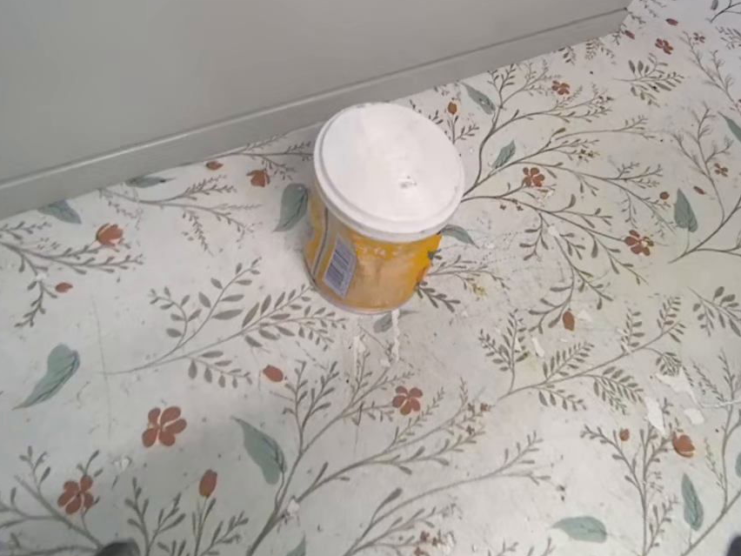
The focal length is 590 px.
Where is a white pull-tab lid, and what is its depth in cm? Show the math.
Location: (388, 163)
Endpoints: (318, 134), (455, 208)
Size in the image = sqrt((455 - 318)^2 + (208 - 134)^2) = 156 px
Real size ≈ 6.4 cm
Depth = focal length * real size / size in the image = 590 * 6.4 / 156 = 24.2 cm
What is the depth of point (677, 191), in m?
0.399
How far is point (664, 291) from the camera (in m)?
0.350
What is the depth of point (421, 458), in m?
0.262
